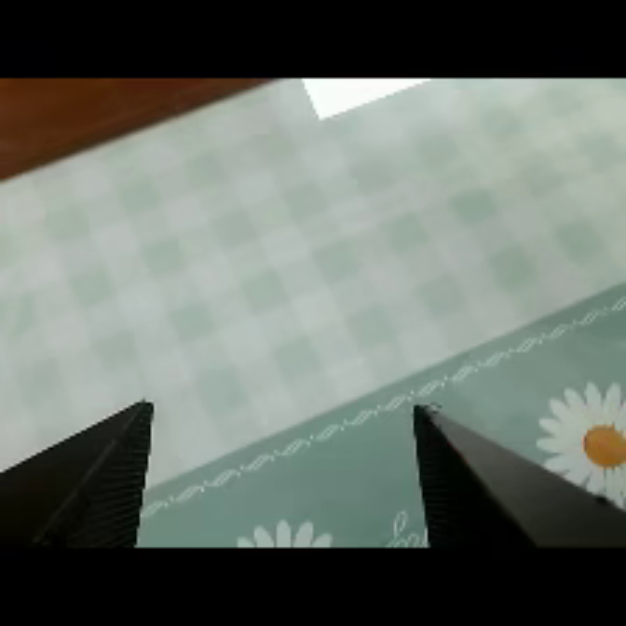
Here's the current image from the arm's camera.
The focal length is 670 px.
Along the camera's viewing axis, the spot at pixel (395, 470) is 23.8in out.
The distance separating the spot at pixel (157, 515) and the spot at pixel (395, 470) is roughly 8.5in.
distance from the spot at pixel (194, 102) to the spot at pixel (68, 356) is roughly 12.4in
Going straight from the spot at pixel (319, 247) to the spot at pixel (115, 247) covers 8.2in.
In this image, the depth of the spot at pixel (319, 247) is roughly 26.9in.
